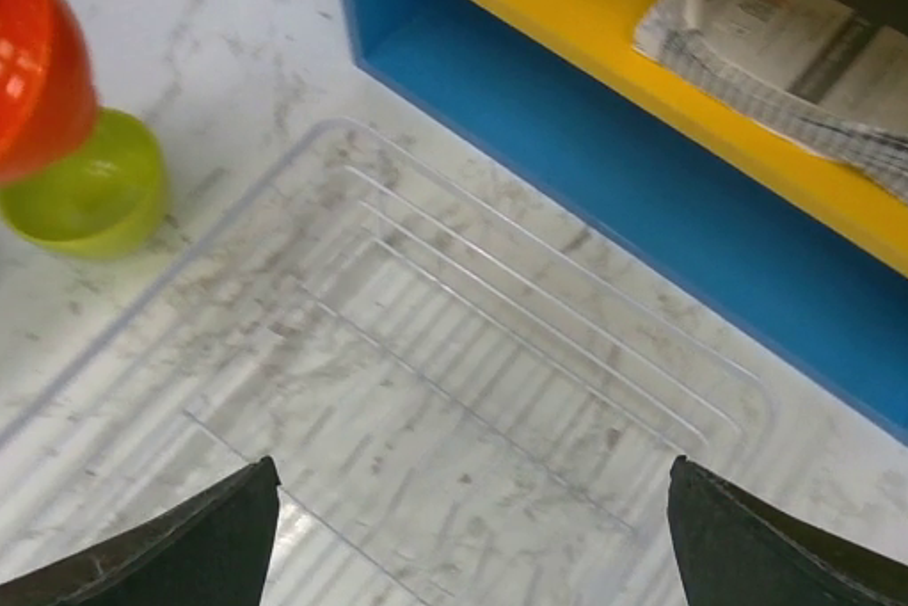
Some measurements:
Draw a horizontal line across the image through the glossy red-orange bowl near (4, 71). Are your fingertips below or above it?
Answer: below
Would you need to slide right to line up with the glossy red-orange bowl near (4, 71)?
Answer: nope
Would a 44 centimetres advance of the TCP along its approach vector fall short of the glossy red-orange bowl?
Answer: nope
